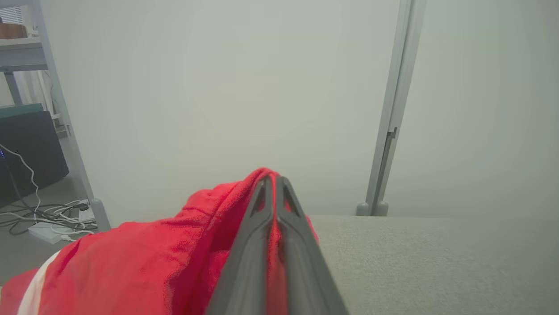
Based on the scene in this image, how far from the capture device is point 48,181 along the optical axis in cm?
141.4

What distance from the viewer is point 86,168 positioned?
720mm

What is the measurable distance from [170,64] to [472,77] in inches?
34.19

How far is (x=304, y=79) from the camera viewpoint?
2.080 ft

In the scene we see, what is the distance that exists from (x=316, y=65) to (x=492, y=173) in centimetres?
70.8

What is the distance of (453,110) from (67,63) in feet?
3.776

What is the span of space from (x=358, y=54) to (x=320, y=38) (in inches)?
4.47

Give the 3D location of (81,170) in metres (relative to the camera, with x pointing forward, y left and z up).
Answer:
(0.713, 0.668, -0.042)

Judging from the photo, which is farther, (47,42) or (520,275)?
(47,42)

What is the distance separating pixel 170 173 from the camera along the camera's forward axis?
2.384 ft

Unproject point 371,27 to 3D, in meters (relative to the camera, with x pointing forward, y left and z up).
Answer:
(0.589, -0.246, 0.344)

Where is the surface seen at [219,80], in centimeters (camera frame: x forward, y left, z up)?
(63.4, 16.9, 21.8)

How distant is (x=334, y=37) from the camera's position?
23.52 inches

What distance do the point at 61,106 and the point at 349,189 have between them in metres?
0.943

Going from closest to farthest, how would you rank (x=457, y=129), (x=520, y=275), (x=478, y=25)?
1. (x=520, y=275)
2. (x=478, y=25)
3. (x=457, y=129)

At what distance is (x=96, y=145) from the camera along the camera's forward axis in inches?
27.25

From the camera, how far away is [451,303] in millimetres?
261

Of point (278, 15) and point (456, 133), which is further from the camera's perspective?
point (456, 133)

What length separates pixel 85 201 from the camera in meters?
1.180

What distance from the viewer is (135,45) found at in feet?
1.968

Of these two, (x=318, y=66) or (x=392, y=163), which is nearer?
(x=318, y=66)

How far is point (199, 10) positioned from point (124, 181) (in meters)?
0.587

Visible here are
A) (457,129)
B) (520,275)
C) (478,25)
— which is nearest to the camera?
(520,275)
